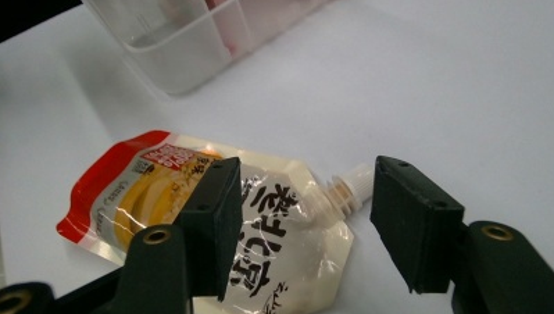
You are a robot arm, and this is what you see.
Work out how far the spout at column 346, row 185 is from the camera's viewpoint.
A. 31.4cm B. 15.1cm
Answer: B
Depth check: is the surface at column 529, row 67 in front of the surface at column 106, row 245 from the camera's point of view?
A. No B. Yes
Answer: A
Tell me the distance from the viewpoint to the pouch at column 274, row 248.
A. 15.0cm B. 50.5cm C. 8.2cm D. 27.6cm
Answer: A
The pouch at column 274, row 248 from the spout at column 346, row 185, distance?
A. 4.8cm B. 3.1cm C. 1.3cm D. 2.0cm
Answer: A
